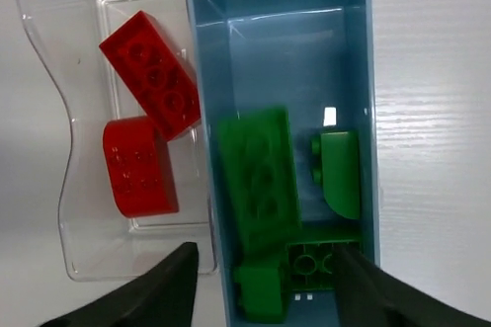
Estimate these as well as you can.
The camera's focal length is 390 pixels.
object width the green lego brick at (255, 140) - 3.4 cm
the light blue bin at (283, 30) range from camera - 22.3 cm
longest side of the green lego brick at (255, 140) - 7.0 cm
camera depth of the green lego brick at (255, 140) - 18.5 cm
